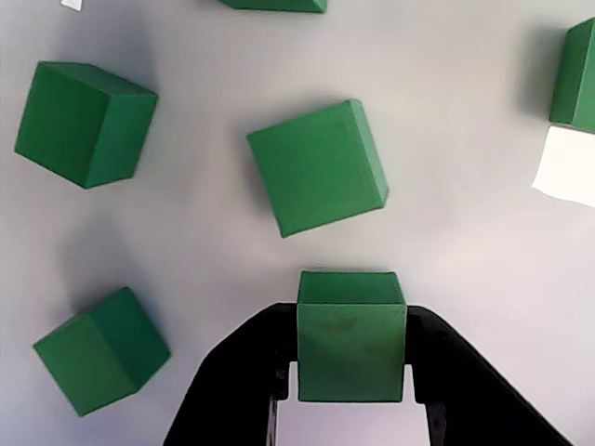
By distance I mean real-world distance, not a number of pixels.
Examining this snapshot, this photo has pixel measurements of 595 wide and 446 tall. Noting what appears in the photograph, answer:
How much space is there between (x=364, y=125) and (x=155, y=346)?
0.255ft

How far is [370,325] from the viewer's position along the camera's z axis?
97 mm

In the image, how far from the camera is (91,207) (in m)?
0.13

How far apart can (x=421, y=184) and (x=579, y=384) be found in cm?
6.9

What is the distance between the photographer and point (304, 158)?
9.7 centimetres

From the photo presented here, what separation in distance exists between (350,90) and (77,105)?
0.06 m

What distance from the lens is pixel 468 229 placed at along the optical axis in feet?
0.38

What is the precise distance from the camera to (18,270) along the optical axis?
13.7 cm

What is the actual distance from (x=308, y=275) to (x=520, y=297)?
0.167 feet

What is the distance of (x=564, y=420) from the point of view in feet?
0.39

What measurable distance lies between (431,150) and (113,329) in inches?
3.41

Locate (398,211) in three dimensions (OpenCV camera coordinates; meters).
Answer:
(0.014, -0.002, 0.116)

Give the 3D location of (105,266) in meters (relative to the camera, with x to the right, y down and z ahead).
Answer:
(-0.065, 0.013, 0.131)

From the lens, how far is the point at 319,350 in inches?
3.86

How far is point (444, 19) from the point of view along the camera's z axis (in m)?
0.11

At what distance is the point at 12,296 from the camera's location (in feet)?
0.46

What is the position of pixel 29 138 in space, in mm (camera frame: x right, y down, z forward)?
(-72, -19, 98)

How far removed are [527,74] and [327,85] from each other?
47 millimetres
